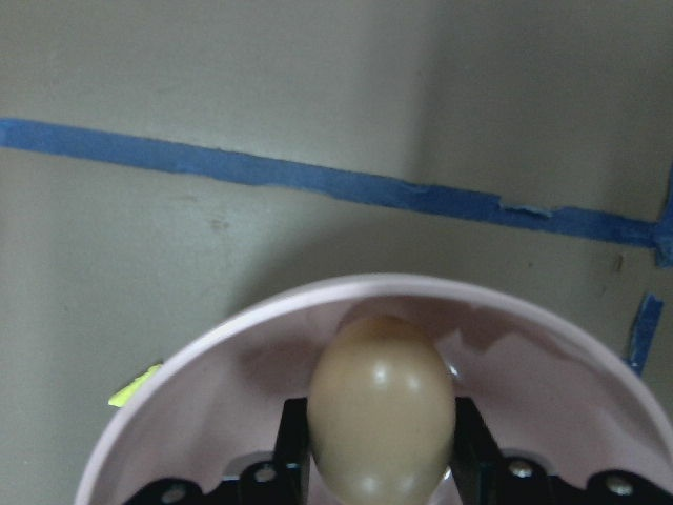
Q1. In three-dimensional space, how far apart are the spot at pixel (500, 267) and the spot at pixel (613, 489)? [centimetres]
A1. about 8.3 cm

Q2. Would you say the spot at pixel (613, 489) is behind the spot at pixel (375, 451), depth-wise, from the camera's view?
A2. no

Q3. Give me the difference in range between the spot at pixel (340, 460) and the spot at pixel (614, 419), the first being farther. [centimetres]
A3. about 2.3 cm

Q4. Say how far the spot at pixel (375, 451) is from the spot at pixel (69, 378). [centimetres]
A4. about 11.9 cm

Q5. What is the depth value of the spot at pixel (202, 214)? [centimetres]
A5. about 16.5 cm

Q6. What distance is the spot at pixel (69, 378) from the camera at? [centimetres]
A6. about 17.7 cm

